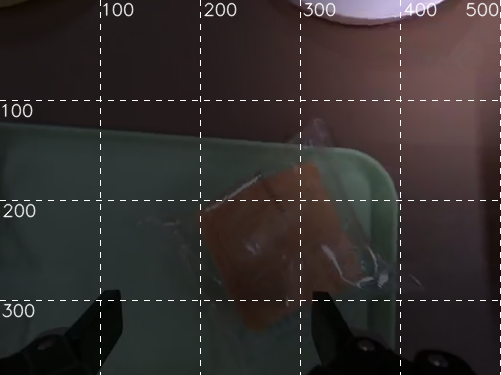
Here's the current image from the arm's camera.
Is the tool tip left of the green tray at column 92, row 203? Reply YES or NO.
NO
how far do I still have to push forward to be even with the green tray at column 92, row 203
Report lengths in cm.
6.6 cm
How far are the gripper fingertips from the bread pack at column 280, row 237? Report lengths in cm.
4.5 cm
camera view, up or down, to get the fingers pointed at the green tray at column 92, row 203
up
